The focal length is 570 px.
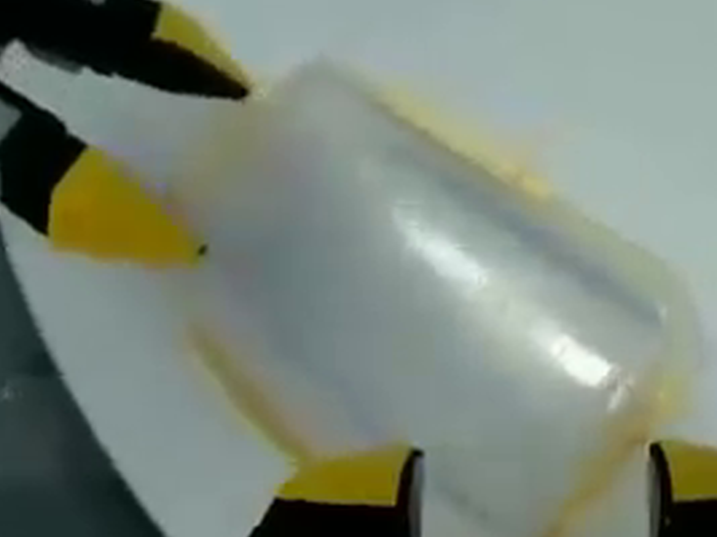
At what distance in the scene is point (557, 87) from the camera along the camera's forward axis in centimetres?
23.4

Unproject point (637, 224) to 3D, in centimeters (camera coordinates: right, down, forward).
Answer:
(10.9, -1.6, 20.5)

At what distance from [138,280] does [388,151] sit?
0.17 m

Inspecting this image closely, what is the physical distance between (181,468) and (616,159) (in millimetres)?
262

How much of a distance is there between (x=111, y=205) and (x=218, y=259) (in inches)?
5.57

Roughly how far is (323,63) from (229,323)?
0.15 m

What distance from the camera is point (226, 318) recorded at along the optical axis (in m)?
0.29

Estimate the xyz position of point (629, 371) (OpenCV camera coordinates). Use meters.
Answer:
(0.099, 0.042, 0.194)

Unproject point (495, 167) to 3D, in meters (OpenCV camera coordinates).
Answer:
(0.059, -0.044, 0.239)

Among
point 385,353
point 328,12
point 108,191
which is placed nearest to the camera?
point 108,191

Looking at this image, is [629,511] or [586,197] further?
[586,197]

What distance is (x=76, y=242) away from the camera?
0.16 meters

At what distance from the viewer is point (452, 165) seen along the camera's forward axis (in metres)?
0.25

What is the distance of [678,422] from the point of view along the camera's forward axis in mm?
181

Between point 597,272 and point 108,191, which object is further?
point 597,272

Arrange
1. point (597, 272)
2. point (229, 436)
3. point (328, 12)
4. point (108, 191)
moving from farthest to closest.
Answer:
point (328, 12)
point (229, 436)
point (597, 272)
point (108, 191)

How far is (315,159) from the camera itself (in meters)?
0.28

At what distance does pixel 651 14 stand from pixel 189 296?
276 millimetres

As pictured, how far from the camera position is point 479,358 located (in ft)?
0.73

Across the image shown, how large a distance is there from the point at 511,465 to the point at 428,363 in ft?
0.18

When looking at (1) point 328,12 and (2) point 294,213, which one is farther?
(1) point 328,12

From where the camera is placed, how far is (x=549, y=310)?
214 millimetres

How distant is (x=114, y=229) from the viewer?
157 mm
